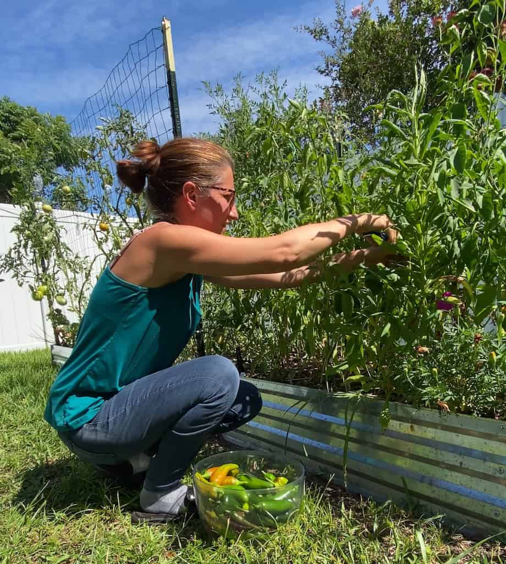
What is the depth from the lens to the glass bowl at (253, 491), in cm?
134.5
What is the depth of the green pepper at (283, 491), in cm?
134.1
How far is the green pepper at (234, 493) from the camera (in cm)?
132.9
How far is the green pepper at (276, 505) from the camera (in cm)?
133.1
